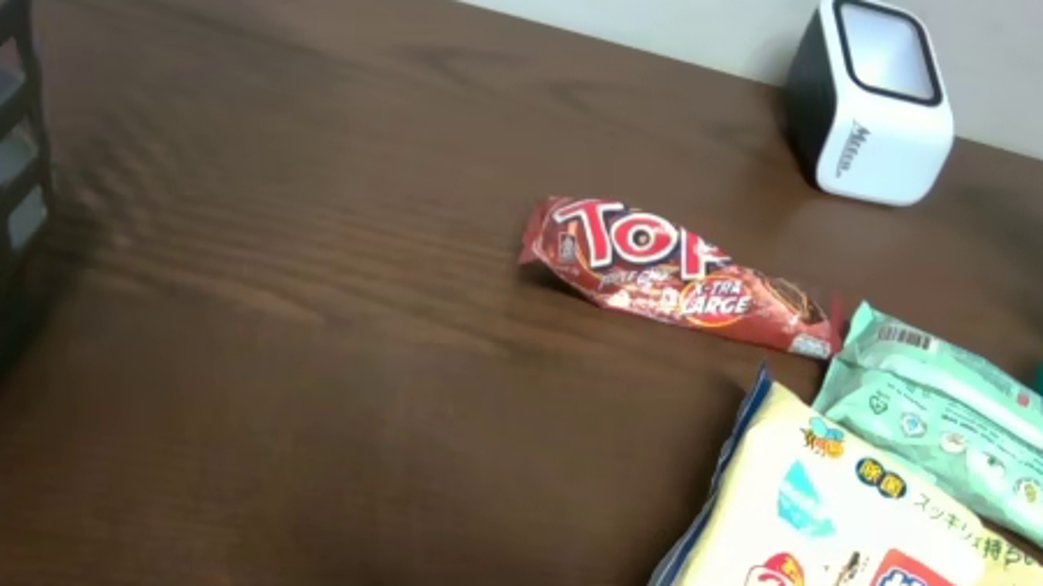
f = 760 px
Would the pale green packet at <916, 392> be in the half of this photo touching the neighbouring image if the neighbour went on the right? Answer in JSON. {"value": "yes"}
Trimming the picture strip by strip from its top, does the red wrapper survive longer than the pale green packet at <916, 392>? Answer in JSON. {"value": "no"}
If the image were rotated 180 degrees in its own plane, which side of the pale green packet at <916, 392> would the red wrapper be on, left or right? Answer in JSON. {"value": "right"}
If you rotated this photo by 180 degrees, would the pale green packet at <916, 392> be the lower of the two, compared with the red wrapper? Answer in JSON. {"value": "no"}
